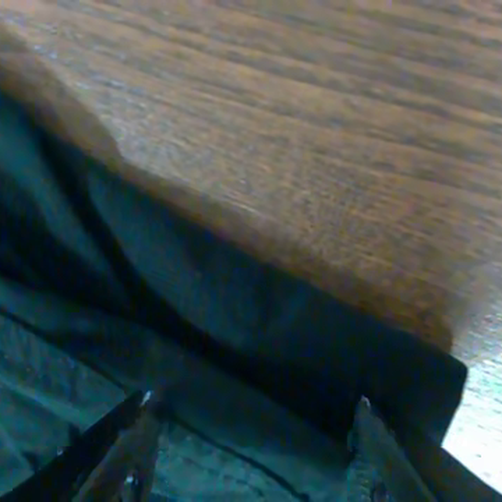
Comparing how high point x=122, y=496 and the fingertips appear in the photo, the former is lower.
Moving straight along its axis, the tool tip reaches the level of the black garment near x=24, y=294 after 2.7 cm.
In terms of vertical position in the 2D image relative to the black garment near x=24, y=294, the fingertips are further down.
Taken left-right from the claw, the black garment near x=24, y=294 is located 5.8 cm left.
